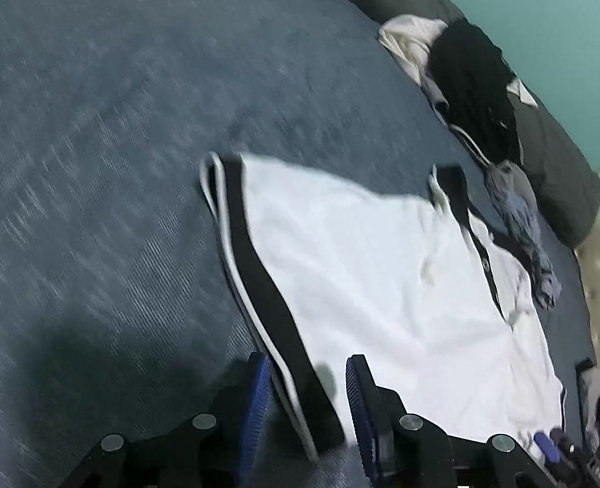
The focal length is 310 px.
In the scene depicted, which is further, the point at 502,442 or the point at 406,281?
the point at 406,281

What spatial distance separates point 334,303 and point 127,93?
181mm

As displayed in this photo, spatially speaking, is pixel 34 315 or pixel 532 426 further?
pixel 532 426

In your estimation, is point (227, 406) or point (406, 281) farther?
point (406, 281)

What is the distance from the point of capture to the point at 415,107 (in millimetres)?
447

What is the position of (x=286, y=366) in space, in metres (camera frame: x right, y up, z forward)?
(-0.007, -0.058, 0.142)

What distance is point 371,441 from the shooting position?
0.070m

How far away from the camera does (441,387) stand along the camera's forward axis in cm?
20.1

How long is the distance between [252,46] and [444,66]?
457 millimetres

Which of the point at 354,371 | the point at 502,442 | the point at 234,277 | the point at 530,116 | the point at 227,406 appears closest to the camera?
the point at 502,442

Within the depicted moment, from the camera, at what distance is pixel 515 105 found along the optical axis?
696mm

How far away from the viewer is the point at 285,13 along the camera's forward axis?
35.4 cm

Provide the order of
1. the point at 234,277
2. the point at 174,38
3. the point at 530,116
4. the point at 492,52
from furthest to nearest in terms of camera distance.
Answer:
the point at 530,116 → the point at 492,52 → the point at 174,38 → the point at 234,277

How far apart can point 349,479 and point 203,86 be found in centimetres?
27.0

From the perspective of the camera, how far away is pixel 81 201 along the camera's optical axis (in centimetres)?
12.1

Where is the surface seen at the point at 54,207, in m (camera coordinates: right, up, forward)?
(-0.112, 0.021, 0.112)

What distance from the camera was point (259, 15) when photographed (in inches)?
12.23

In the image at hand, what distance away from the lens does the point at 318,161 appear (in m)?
0.232

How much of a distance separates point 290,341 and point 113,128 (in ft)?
0.496

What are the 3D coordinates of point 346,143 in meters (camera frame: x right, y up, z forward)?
(0.041, 0.089, 0.268)

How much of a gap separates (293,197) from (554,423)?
1.921 ft

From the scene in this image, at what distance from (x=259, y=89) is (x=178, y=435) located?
0.798ft

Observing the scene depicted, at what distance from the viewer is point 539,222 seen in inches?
31.97
